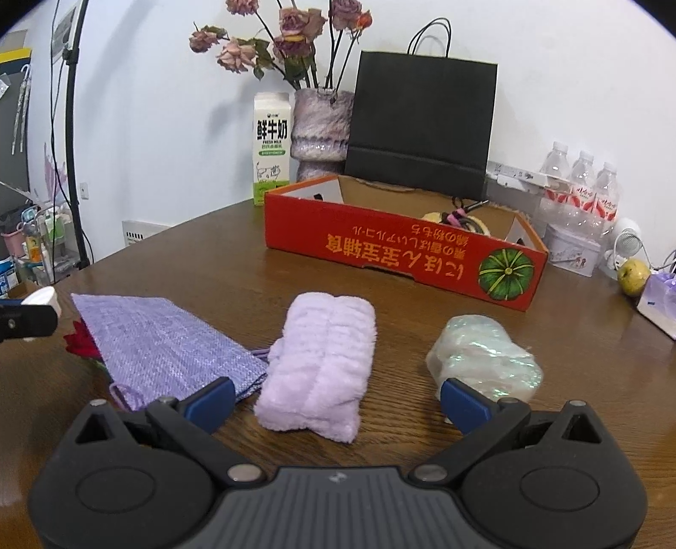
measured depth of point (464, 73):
42.3cm.
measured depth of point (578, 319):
29.6cm.
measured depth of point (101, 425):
6.3cm.
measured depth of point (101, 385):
16.0cm.
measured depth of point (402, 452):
14.6cm.
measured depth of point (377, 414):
17.0cm.
